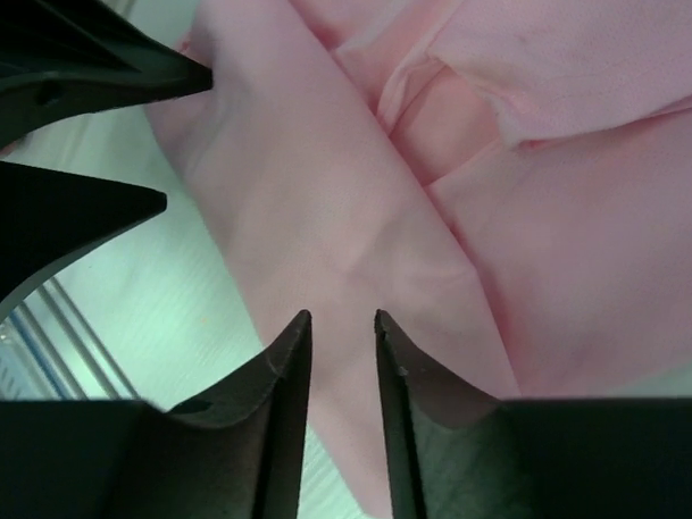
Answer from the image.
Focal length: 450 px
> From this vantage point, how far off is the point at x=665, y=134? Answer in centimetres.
around 13.8 cm
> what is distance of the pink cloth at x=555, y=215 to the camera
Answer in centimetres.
around 15.6 cm
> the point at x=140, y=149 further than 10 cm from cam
yep
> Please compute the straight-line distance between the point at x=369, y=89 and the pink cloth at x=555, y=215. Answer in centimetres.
around 8.6 cm
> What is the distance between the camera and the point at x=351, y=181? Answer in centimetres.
around 16.8 cm
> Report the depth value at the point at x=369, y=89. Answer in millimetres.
around 177 mm
